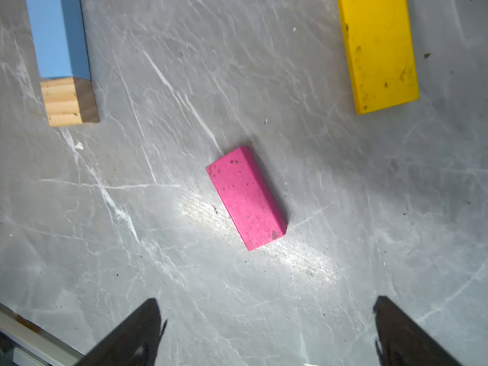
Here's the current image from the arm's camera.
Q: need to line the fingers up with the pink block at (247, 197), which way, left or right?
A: left
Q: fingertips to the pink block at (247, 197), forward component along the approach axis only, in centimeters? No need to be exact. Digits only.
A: 6
